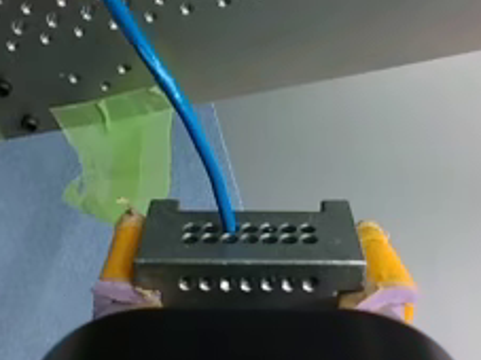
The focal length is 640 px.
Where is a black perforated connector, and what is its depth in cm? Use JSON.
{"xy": [246, 267], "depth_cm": 11.2}
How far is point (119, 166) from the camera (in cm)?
40.3
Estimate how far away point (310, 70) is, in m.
0.364
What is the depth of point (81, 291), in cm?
58.9
